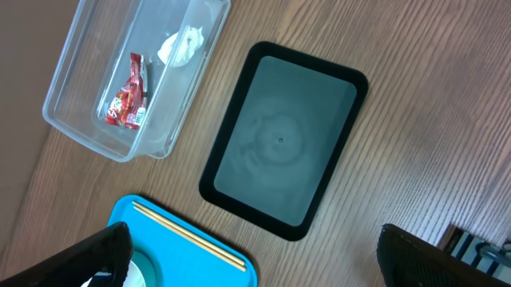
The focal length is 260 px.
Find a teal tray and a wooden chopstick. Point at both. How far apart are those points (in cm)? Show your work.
Teal tray: pixel (187, 266), depth ≈ 47.1 cm
Wooden chopstick: pixel (194, 238), depth ≈ 46.1 cm
Offset in the image plane ≈ 5.7 cm
Depth offset = 47.1 - 46.1 = 1.0 cm
Distance = √(offset in the image plane² + depth offset²) = √(5.7² + 1.0²) = 5.8 cm
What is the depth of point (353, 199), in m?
0.41
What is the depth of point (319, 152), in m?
0.42
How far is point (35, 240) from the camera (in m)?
0.56
